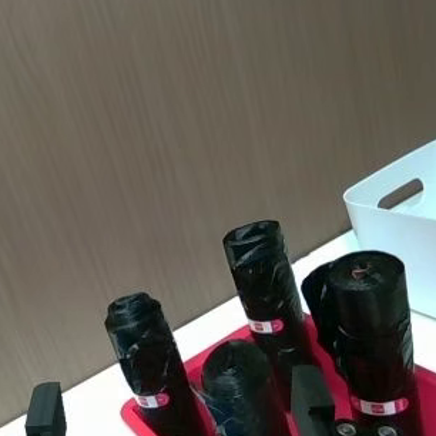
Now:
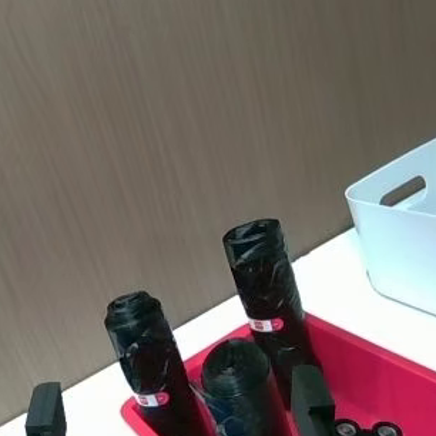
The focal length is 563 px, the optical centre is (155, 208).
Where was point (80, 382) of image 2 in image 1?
[80, 383]
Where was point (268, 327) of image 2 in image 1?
[268, 328]
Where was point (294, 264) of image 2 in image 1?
[293, 265]
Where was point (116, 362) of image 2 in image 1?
[116, 363]
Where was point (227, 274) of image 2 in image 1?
[227, 275]
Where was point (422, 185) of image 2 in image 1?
[420, 188]
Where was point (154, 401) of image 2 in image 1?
[154, 402]
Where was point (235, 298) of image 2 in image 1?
[236, 299]
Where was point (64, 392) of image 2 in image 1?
[65, 393]
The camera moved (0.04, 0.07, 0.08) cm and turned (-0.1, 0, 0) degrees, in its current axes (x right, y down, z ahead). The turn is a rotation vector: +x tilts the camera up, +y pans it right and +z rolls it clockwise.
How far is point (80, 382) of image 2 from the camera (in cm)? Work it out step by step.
In image 1: (80, 383)
Lens distortion: small
With the camera's turn undone = (80, 383) rotated by (0.1, 0, 0) degrees = (80, 382)
Disparity in x = 80 - 80 = 0 px, too small to triangulate
Depth by eye ≈ 60.9 cm
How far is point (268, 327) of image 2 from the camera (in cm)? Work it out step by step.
In image 1: (268, 328)
Lens distortion: small
With the camera's turn undone = (268, 328) rotated by (0.1, 0, 0) degrees = (268, 327)
Disparity in x = 268 - 268 = 0 px, too small to triangulate
Depth by eye ≈ 44.2 cm
